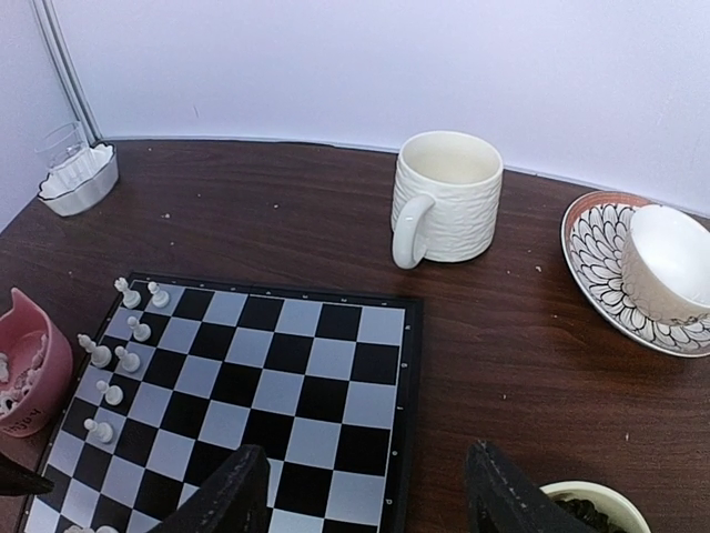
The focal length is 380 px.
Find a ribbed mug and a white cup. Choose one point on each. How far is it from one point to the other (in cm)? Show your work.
Ribbed mug: at (449, 200), depth ~ 28.7 cm
White cup: at (671, 261), depth ~ 26.9 cm
Gap in the image plane ~ 22.6 cm
Depth gap = 28.7 - 26.9 = 1.8 cm
Distance = sqrt(gap in the image plane**2 + depth gap**2) = sqrt(22.6**2 + 1.8**2) = 22.7 cm
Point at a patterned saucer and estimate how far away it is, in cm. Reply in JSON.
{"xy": [594, 261], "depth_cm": 31.5}
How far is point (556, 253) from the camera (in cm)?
34.1
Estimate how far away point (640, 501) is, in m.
0.18
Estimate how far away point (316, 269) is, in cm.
34.2
